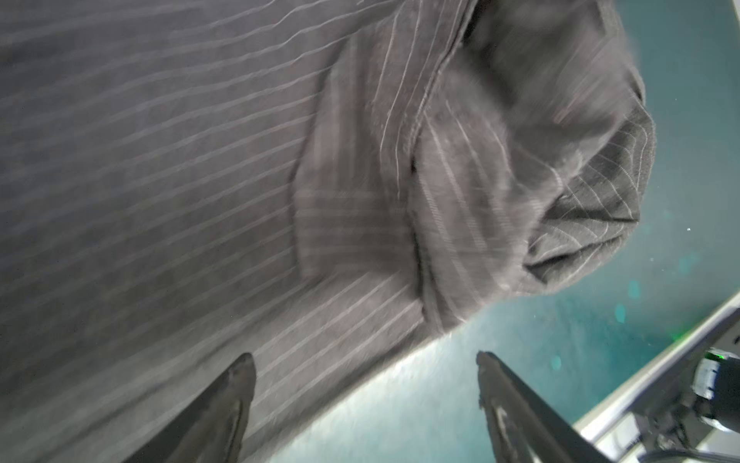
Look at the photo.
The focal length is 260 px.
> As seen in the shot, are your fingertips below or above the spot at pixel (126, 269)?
Below.
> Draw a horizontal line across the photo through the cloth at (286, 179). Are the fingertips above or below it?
Below.
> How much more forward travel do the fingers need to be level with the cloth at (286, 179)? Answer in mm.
~96 mm.
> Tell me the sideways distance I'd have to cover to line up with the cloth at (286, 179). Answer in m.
Left by 0.048 m.
